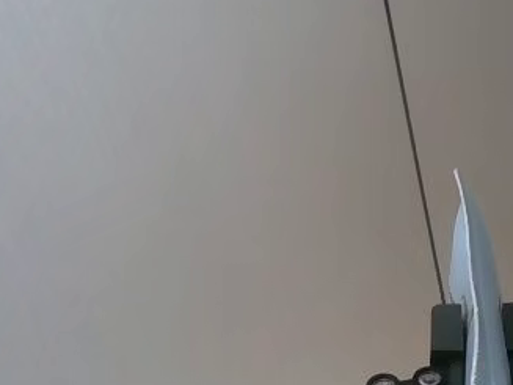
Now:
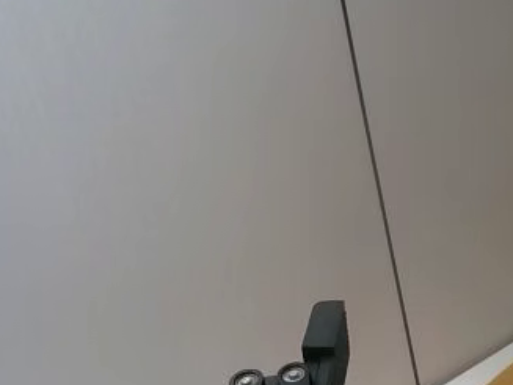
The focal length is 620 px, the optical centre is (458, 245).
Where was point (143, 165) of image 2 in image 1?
[193, 172]
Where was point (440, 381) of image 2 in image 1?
hidden
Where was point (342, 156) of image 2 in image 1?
[386, 158]
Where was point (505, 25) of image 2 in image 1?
out of view
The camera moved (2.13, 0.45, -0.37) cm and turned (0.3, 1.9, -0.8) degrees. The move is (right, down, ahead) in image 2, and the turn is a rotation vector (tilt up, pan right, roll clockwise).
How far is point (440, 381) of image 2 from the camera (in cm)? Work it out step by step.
In image 1: hidden, so can't triangulate
Depth ~ 70.2 cm
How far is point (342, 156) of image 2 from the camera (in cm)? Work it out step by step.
In image 1: (386, 158)
Lens distortion: small
Without the rotation = (386, 158) rotated by (-0.3, -1.9, 0.8) degrees = (366, 160)
Parallax in x = 366 - 342 = 24 px
Pixels from centre = 366 - 458 = -92 px
Depth = (focal length * move right - pixels from centre * move ahead) / parallax = (620 * 2.13 - (-92) * (-0.37)) / 24 = (1320.6 - 34.04) / 24 = 1286.56 / 24 = 53.6 cm
